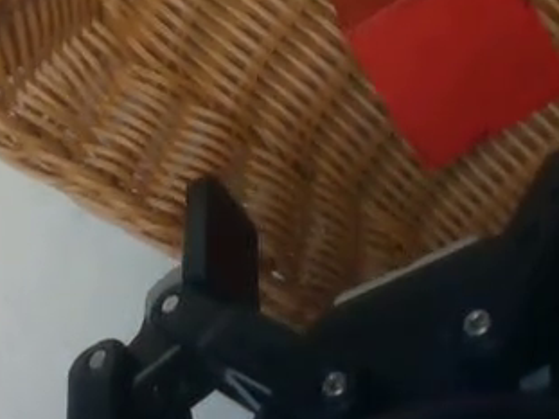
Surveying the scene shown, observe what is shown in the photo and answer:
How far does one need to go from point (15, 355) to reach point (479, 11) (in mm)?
237

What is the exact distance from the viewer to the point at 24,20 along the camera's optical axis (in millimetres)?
332

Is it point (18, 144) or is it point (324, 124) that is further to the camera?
point (324, 124)

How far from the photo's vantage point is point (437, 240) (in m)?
0.395

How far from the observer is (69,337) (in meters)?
0.432

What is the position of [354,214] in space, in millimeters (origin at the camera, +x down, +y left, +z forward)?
(2, -27, 386)

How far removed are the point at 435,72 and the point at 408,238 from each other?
0.317 ft

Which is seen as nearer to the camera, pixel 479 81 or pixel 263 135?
pixel 479 81

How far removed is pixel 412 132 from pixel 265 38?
0.231ft

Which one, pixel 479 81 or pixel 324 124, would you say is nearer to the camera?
pixel 479 81

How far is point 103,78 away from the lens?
362mm

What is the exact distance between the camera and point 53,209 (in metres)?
0.405

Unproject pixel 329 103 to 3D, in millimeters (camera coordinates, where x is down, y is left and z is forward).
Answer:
(-36, -17, 374)

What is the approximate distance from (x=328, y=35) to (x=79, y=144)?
90mm

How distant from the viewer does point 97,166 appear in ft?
1.127

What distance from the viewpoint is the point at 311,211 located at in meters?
0.376

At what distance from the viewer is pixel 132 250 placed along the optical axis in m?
0.414

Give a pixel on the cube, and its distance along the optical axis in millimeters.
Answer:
(453, 35), 307 millimeters
